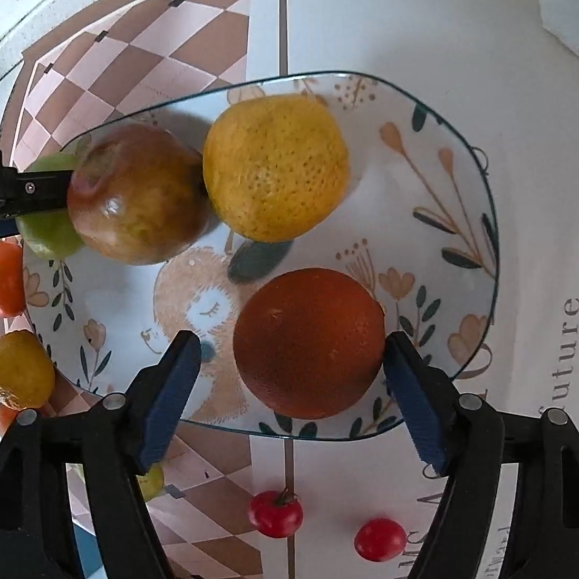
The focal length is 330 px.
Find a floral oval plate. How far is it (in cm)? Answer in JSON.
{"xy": [414, 228], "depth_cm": 13.1}
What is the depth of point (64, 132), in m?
0.203
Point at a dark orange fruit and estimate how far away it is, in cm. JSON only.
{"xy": [308, 337], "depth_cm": 8.7}
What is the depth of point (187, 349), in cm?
10.3
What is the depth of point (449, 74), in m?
0.137
